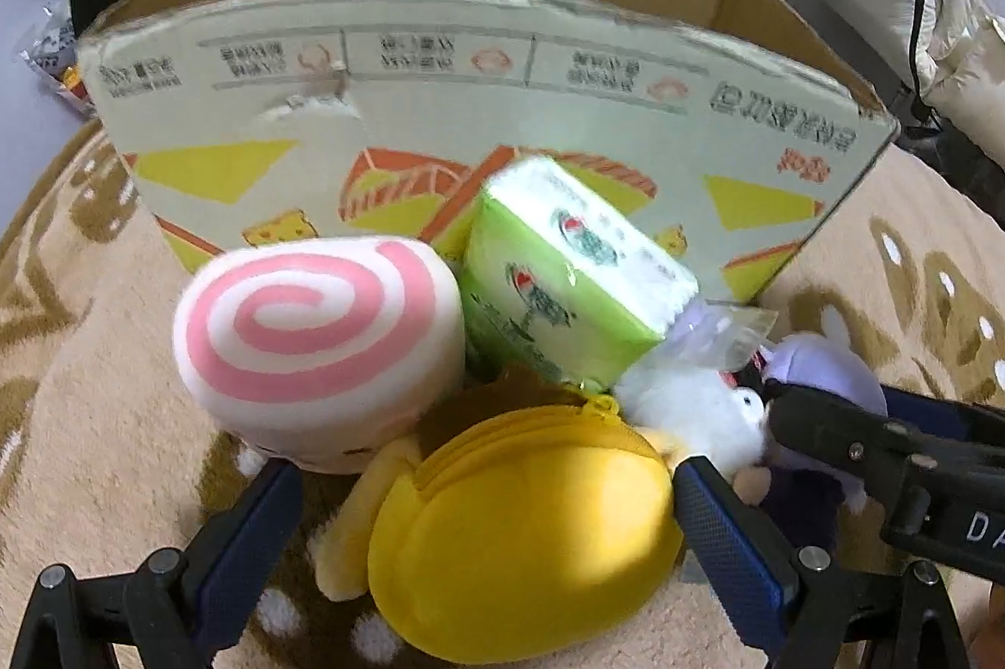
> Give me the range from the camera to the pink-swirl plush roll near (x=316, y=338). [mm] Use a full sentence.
The pink-swirl plush roll near (x=316, y=338) appears at a camera distance of 101 millimetres.
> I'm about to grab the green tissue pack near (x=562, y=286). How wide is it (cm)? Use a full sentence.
The real-world width of the green tissue pack near (x=562, y=286) is close to 5.0 centimetres.
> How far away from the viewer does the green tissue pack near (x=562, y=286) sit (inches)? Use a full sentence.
The range from the camera to the green tissue pack near (x=562, y=286) is 3.9 inches.
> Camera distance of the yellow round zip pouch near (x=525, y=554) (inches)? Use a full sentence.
Along the camera's viewing axis, the yellow round zip pouch near (x=525, y=554) is 3.6 inches out.
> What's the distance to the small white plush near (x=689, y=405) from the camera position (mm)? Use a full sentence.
Along the camera's viewing axis, the small white plush near (x=689, y=405) is 128 millimetres out.
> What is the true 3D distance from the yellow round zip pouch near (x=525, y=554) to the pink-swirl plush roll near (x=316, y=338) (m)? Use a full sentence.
The direct distance between the yellow round zip pouch near (x=525, y=554) and the pink-swirl plush roll near (x=316, y=338) works out to 0.067 metres.
